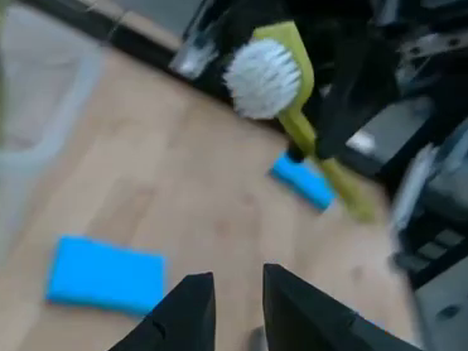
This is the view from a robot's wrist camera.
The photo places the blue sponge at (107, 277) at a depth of 363 millimetres.
